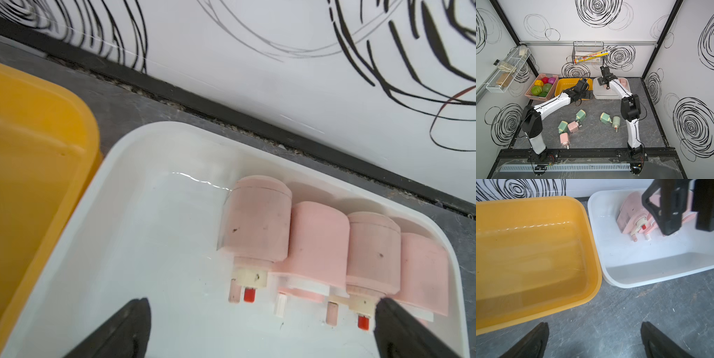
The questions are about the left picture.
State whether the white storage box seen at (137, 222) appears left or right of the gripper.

Left

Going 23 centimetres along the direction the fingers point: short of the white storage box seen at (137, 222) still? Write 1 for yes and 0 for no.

0

